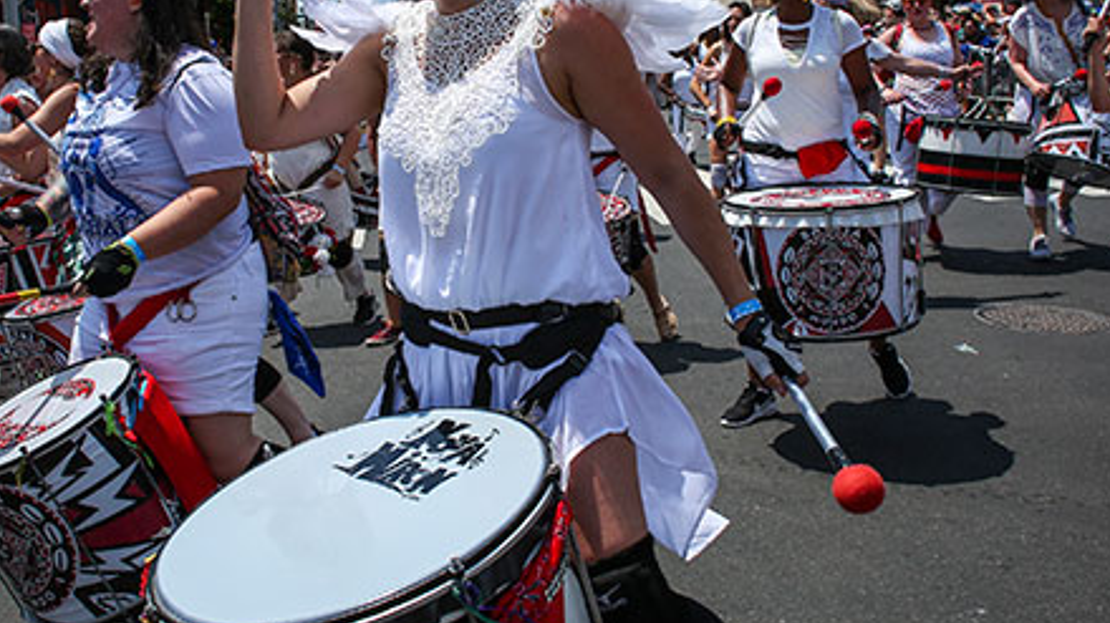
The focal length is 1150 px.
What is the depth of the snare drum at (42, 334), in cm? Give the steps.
Endpoints: (44, 295), (44, 379)
Actual size: about 29.5 cm
Size in pixels = 379 - 295 = 84 px
Depth = focal length * actual size / size in pixels = 1150 * 29.5 / 84 = 403.9 cm
